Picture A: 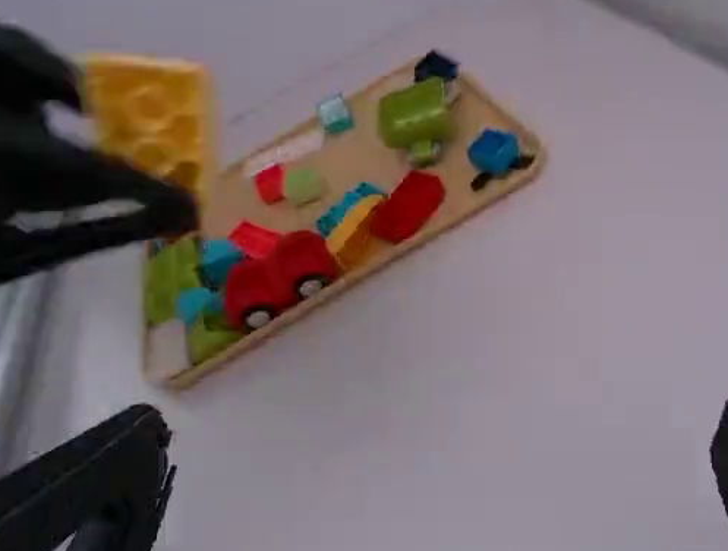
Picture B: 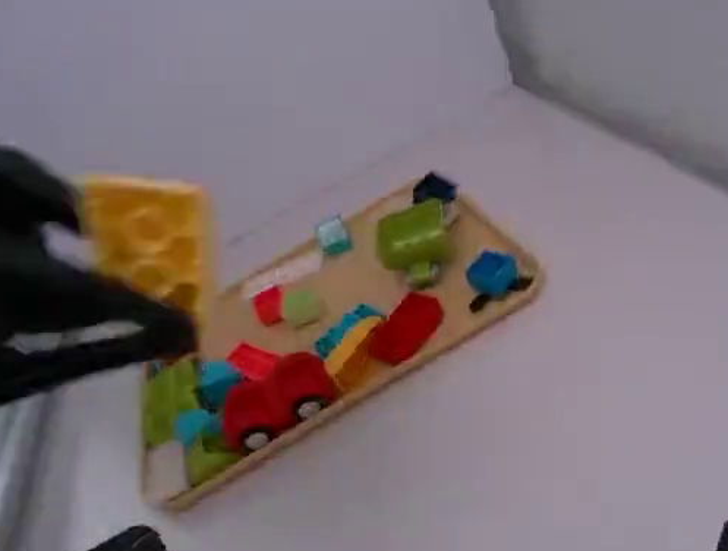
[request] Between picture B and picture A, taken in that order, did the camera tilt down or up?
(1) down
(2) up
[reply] (1)
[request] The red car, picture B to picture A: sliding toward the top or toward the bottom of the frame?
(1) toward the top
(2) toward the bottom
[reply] (1)
